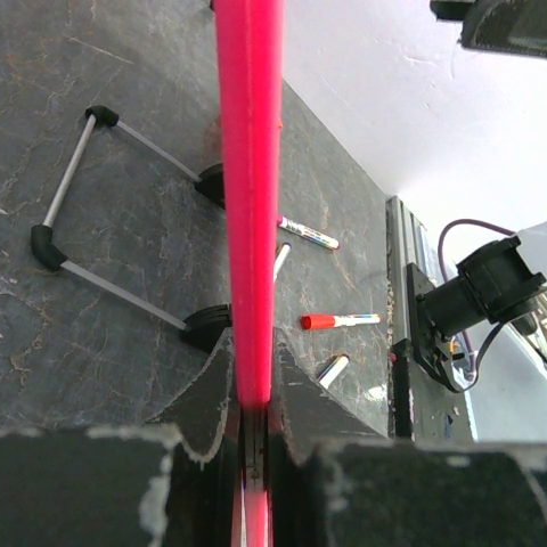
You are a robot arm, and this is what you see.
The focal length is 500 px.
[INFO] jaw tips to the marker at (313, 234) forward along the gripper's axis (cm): 27.9
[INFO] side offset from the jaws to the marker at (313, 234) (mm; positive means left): -56
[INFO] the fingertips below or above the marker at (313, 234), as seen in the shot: below
